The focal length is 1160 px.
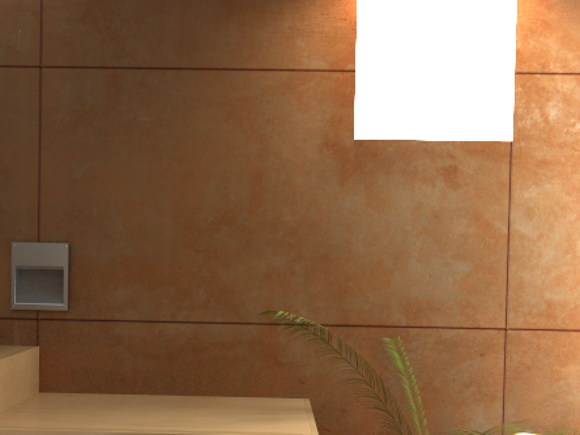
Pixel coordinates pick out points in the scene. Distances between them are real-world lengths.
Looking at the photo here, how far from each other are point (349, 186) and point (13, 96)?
4.39ft

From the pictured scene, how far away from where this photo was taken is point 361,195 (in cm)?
447

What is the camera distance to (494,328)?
4459 mm

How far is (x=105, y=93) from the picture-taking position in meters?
4.47

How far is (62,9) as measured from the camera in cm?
448

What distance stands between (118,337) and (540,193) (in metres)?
1.70

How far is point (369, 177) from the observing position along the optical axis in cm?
448

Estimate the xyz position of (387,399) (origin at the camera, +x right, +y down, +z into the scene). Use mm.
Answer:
(344, 641, 4077)

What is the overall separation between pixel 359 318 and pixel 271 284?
1.20 feet

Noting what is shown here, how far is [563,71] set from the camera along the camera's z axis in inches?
177

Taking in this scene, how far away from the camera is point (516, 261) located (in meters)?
4.47

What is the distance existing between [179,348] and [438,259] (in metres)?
1.05

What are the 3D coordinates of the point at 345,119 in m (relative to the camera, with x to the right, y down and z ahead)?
(0.21, -0.37, 4.48)

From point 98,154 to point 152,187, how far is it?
242 mm

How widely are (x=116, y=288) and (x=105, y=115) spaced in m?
0.66

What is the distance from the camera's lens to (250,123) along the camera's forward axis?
14.7 feet

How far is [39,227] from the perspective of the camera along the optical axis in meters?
4.45

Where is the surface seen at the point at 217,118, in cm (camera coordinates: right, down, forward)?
(-28, -38, 448)
